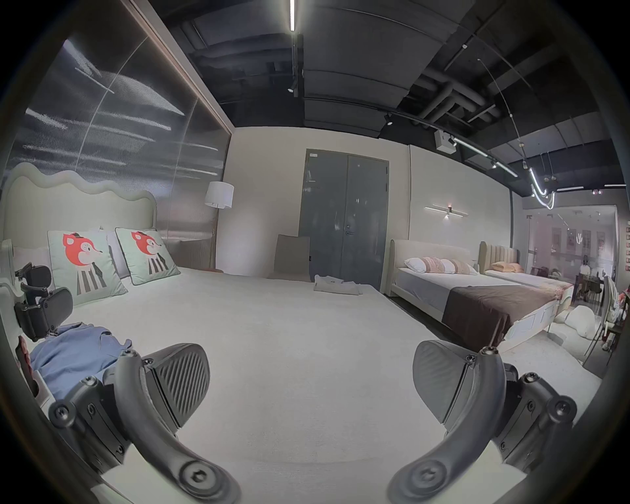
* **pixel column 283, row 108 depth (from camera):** 8.9 ft
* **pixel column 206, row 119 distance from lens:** 6.2 ft
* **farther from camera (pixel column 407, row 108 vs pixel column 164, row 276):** pixel column 407, row 108
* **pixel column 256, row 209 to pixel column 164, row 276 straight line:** 6.7 ft
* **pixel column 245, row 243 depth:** 9.3 ft
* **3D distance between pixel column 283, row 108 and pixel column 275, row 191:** 5.4 ft
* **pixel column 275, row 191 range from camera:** 9.3 ft
